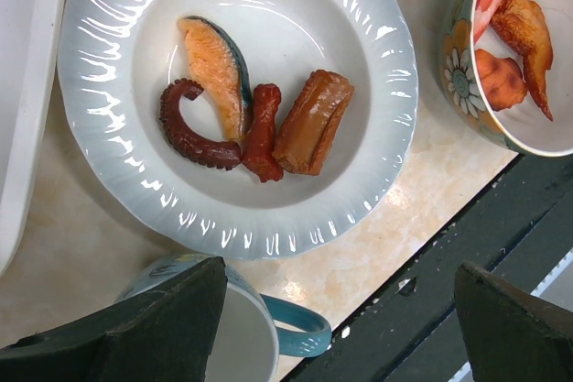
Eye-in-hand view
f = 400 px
To get farther from the blue-handled mug, which way should the gripper slide sideways in the camera's view, right or left?
right

Coming at the blue-handled mug from the side opposite the gripper: is that from the right or left in the image?
left

